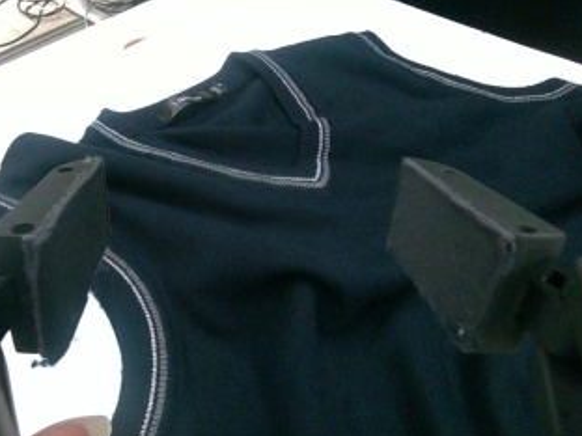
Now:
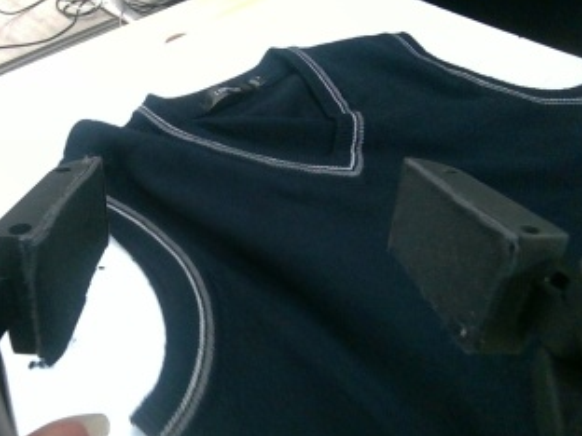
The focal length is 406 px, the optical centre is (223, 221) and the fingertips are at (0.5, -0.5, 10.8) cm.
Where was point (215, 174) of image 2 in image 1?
[175, 190]
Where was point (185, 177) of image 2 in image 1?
[143, 195]
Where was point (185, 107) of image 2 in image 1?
[142, 119]
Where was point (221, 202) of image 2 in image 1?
[180, 219]
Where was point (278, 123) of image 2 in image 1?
[241, 133]
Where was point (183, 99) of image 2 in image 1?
[140, 112]
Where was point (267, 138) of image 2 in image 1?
[230, 149]
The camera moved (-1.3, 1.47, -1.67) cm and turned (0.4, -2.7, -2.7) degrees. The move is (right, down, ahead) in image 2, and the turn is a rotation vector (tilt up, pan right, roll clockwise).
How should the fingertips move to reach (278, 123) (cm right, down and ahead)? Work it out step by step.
In image 1: (241, 133)
Lens distortion: small
Corrected for the turn = (241, 133) rotated by (-0.4, 2.7, 2.7) degrees = (264, 137)
Shift in x = 264 - 278 = -14 px
Pixels from centre = 264 - 223 = 41 px
Depth = (focal length × move right - pixels from centre × move ahead) / shift = (406 × (-1.3) - 41 × (-1.67)) / (-14) = (-527.8 - (-68.47)) / (-14) = -459.33 / (-14) = 32.8 cm
Right of the camera = (x - centre x) × depth / focal length = (278 - 223) × 32.8 / 406 = 4.4 cm
Down from the camera = (y - centre y) × depth / focal length = (123 - 221) × 32.8 / 406 = -7.9 cm
Offset = (right, down, depth) - fingertips = (4.4, -7.9, 32.8) - (0.5, -0.5, 10.8) = (3.9, -7.4, 22.0) cm
Between the fingers? no
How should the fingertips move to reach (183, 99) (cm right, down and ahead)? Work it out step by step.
In image 1: (140, 112)
Lens distortion: small
Corrected for the turn = (140, 112) rotated by (-0.4, 2.7, 2.7) degrees = (165, 113)
Shift in x = 165 - 183 = -18 px
Pixels from centre = 165 - 223 = -58 px
Depth = (focal length × move right - pixels from centre × move ahead) / shift = (406 × (-1.3) - (-58) × (-1.67)) / (-18) = (-527.8 - 96.86) / (-18) = -624.66 / (-18) = 34.7 cm
Right of the camera = (x - centre x) × depth / focal length = (183 - 223) × 34.7 / 406 = -3.4 cm
Down from the camera = (y - centre y) × depth / focal length = (99 - 221) × 34.7 / 406 = -10.4 cm
Offset = (right, down, depth) - fingertips = (-3.4, -10.4, 34.7) - (0.5, -0.5, 10.8) = (-3.9, -9.9, 23.9) cm
Between the fingers? no
